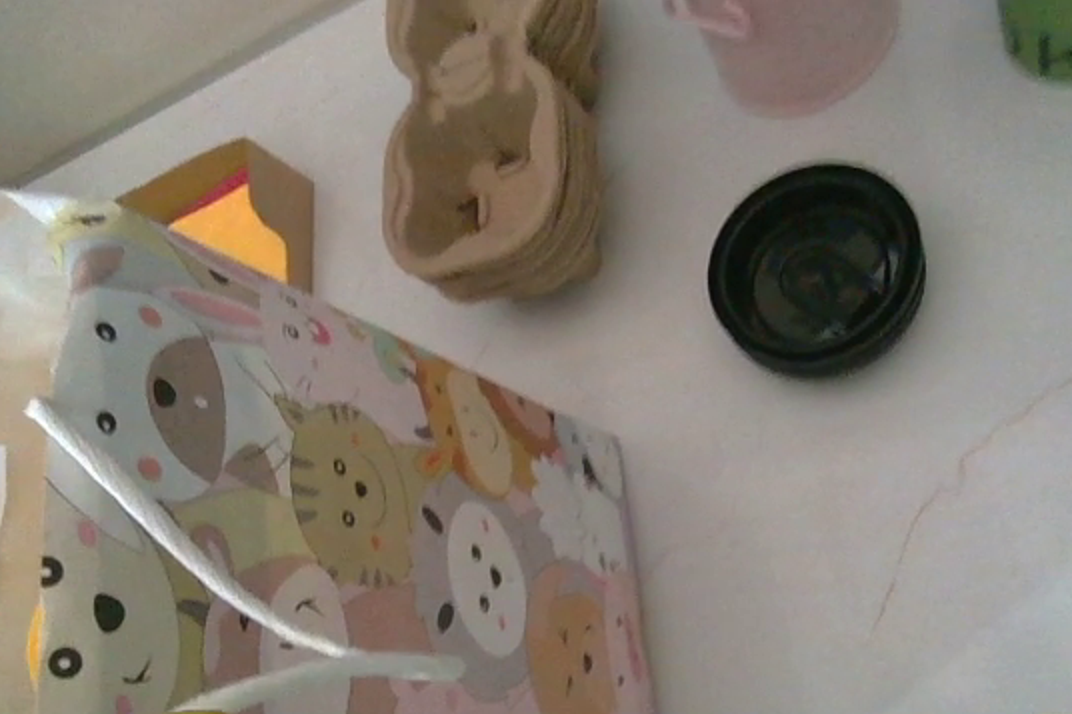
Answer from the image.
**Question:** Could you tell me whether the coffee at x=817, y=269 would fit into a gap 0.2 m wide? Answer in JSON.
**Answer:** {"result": true}

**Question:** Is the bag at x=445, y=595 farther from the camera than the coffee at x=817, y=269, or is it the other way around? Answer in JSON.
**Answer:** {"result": "coffee"}

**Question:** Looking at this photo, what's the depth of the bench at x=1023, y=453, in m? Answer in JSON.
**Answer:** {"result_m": 0.318}

